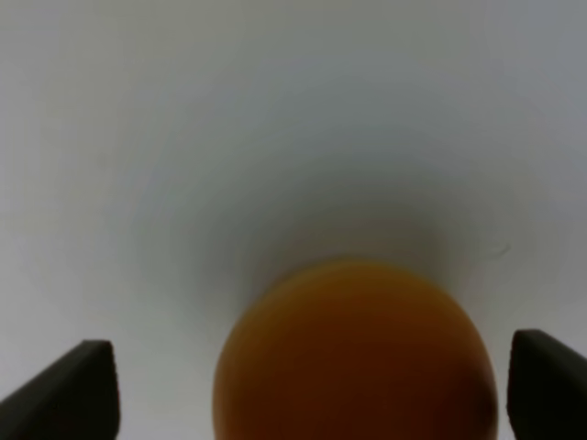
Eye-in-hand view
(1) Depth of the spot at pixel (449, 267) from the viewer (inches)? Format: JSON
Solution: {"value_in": 6.2}
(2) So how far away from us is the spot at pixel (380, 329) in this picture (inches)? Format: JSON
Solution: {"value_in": 4.7}
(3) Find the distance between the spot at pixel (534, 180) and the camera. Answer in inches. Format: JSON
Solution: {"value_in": 5.9}
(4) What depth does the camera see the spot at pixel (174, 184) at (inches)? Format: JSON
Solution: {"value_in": 6.0}
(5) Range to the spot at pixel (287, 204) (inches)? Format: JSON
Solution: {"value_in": 6.0}
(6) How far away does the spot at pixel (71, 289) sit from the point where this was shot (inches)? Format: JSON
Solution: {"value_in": 6.3}
